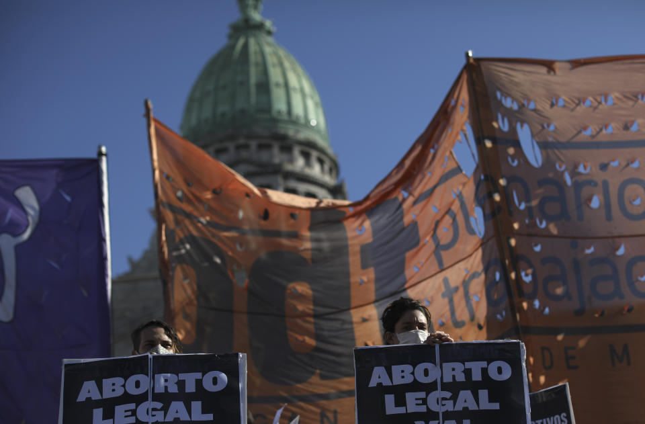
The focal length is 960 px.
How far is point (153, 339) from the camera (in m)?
6.359
